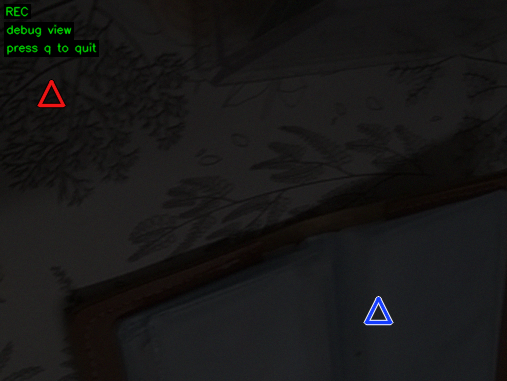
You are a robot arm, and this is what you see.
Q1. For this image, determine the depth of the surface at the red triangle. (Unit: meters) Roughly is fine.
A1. Approx. 0.12 m.

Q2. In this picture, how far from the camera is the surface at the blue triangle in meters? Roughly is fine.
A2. Approx. 0.18 m.

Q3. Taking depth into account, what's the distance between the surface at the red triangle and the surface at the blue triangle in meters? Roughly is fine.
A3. Approx. 0.12 m.

